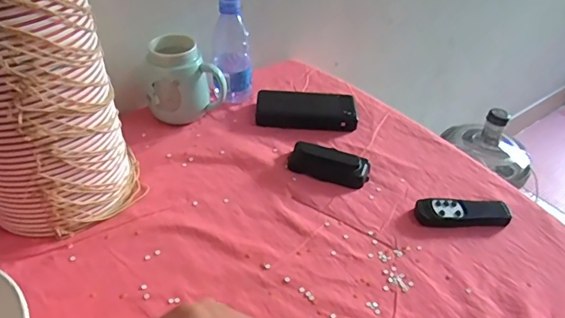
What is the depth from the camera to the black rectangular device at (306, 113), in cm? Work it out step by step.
Edges: (255, 107), (357, 113)
Actual span parallel to the image plane ~ 15.8 cm
Span in pixels = sqrt((357 - 255)**2 + (113 - 107)**2) = 102 px
Focal length ~ 450 px
Depth = focal length * actual span / span in pixels = 450 * 15.8 / 102 = 69.7 cm
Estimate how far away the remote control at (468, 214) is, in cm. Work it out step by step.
Edges: (413, 212), (510, 212)
Actual span parallel to the image plane ~ 11.9 cm
Span in pixels = 510 - 413 = 97 px
Depth = focal length * actual span / span in pixels = 450 * 11.9 / 97 = 55.2 cm
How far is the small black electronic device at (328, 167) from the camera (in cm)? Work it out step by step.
Edges: (287, 157), (368, 179)
Actual span parallel to the image plane ~ 11.3 cm
Span in pixels = sqrt((368 - 287)**2 + (179 - 157)**2) = 84 px
Depth = focal length * actual span / span in pixels = 450 * 11.3 / 84 = 60.5 cm
